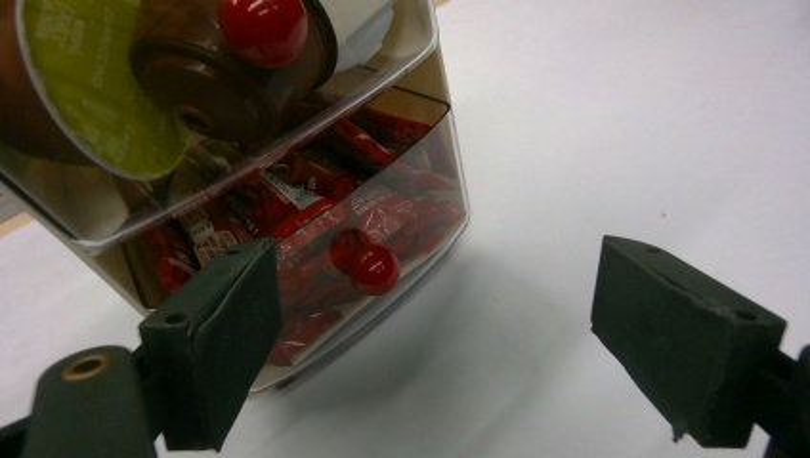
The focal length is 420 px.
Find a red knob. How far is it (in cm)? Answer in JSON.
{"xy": [262, 23], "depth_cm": 8.1}
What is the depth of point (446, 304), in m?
0.191
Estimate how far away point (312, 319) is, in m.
0.158
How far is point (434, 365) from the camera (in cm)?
17.2
